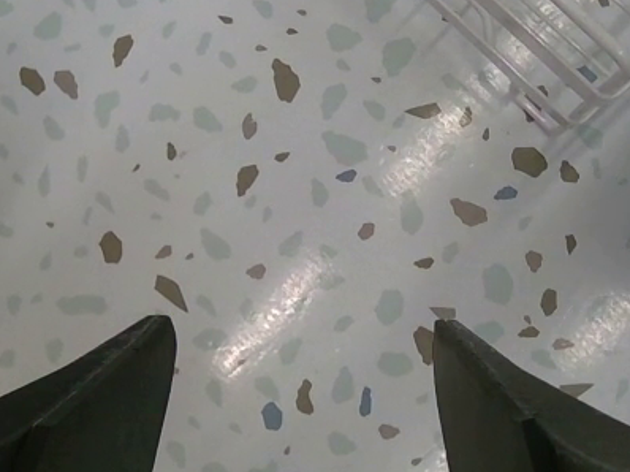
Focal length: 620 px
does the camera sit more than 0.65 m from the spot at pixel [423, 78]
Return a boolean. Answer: false
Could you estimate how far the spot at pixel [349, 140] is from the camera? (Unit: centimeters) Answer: 33.7 cm
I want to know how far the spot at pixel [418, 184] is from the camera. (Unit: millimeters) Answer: 330 mm
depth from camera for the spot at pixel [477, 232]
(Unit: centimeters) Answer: 32.5 cm
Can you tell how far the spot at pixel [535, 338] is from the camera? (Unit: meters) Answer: 0.320 m
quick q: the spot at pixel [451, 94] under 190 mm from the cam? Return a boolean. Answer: false
